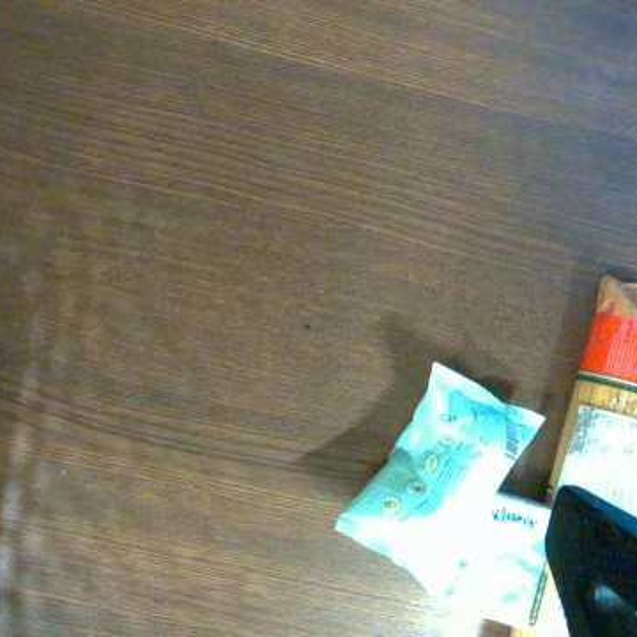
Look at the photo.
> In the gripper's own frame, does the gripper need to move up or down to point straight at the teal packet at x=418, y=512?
Down.
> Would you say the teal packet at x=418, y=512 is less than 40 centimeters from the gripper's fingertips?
Yes.
